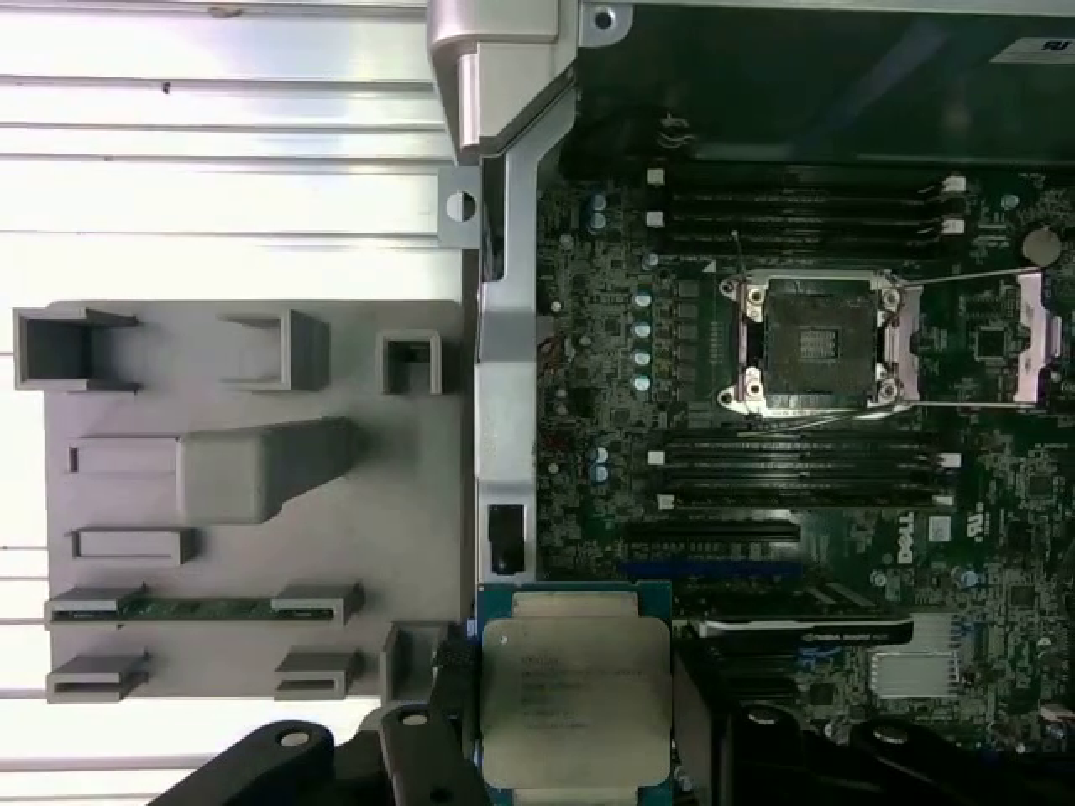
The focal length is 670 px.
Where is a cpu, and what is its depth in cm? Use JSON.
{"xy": [575, 697], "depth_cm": 14.5}
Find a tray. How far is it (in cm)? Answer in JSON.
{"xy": [252, 486], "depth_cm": 20.6}
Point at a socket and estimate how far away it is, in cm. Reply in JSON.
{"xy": [818, 345], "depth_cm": 33.9}
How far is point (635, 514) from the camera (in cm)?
34.1
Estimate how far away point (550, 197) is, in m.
0.336
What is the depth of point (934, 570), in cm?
34.7
